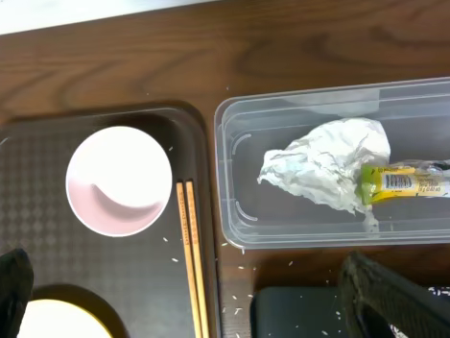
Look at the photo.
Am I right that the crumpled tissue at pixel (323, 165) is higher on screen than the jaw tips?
yes
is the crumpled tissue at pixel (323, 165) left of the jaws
no
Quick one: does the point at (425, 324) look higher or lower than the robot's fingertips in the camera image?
lower
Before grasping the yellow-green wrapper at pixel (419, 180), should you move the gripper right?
yes
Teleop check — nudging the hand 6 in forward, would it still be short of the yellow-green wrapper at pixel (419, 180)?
yes
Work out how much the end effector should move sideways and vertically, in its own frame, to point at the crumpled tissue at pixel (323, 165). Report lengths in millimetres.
right 152; down 69
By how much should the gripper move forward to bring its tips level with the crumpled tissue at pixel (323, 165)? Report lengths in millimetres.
233
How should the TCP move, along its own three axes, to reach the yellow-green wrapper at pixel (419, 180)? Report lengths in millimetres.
right 237; down 72; forward 204
